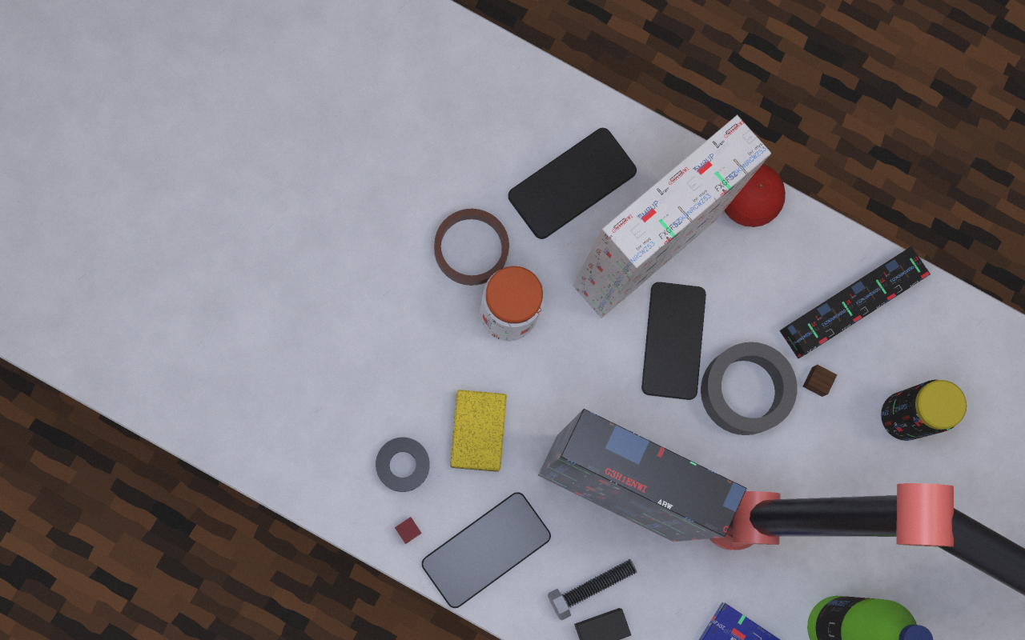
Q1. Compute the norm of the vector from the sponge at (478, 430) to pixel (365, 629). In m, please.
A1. 0.73 m.

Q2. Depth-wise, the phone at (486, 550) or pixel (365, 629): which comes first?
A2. The phone at (486, 550).

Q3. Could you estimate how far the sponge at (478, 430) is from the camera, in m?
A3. 1.79 m.

